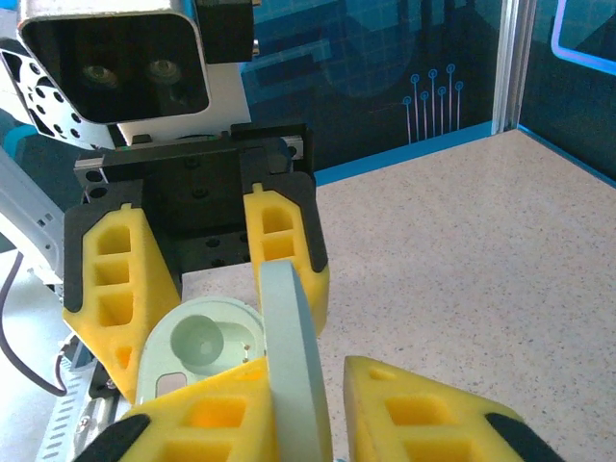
Tell me how far into the scene the point at (174,84) sits, measured from the camera. No need to be exact. The point at (174,84) has a depth from the camera of 11 centimeters.
Which is closer: the point at (323,81), the point at (447,298)? Of the point at (323,81) and the point at (447,298), nearest the camera position is the point at (447,298).
i need the depth for the point at (24,372)
No need to be exact. The scene depth at the point at (24,372) is 37 centimeters.
depth of the point at (478,151)
No need to be exact. From the lens, the point at (478,151) is about 73 centimeters away.
Which one's nearer, the point at (303,166) or the point at (100,181)? Between the point at (303,166) and the point at (100,181), the one more in the foreground is the point at (100,181).
Can you measure the point at (323,81) to the point at (174,84)? No need to be exact. Between the point at (323,81) and the point at (174,84), the distance is 65 centimeters.
